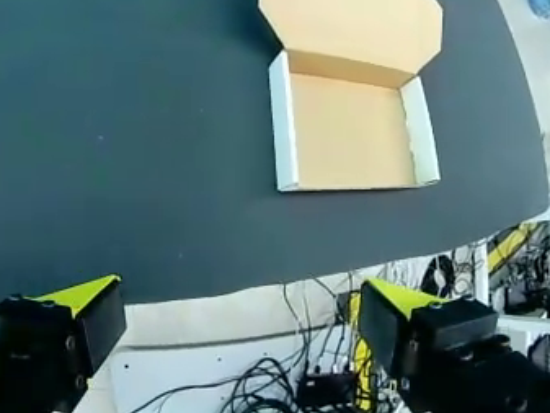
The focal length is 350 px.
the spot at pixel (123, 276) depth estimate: 29.4cm
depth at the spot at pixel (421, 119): 39.6cm
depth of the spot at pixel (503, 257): 160.8cm
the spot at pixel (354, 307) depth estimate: 120.0cm
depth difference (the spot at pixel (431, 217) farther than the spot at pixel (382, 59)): 6.4cm
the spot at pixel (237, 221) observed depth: 33.7cm
